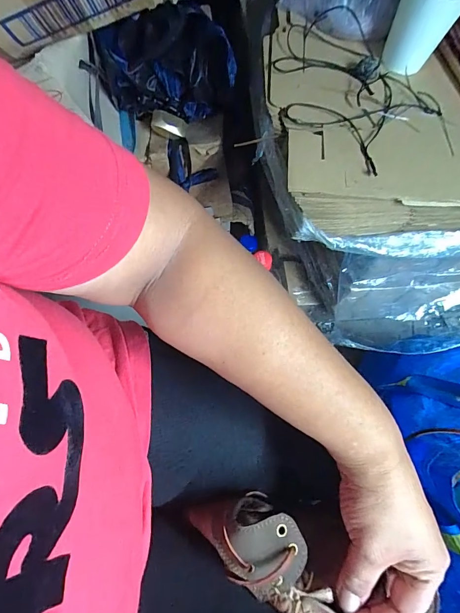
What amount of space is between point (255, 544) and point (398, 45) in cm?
52.6

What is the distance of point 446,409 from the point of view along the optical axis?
1.361ft

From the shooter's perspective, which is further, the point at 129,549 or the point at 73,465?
the point at 129,549

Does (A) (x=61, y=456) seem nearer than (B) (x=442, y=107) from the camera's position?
Yes

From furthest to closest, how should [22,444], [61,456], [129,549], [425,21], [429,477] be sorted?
[425,21], [429,477], [129,549], [61,456], [22,444]

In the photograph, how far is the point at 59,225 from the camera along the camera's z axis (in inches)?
6.03

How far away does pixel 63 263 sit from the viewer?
6.50 inches

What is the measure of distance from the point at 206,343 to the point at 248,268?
5.5cm

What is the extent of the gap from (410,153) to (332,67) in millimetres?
148

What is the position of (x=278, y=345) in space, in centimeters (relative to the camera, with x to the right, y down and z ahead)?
(2.9, 2.4, 21.5)

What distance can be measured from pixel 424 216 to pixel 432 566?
32.2 centimetres

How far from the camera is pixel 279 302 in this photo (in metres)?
0.222

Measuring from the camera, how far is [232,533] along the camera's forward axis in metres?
0.253

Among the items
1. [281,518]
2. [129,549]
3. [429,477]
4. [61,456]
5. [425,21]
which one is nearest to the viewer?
[61,456]

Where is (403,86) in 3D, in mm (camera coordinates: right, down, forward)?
(208, -264, 436)

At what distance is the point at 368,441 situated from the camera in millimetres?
225

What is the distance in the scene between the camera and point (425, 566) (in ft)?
0.741

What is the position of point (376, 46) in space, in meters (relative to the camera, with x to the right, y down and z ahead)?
(0.187, -0.333, 0.465)

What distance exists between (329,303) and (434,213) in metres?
0.218

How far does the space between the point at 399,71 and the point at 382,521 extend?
1.573 ft

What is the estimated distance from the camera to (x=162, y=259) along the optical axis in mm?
206

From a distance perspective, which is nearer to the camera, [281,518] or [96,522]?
[96,522]

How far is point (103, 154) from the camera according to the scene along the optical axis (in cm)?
17.6
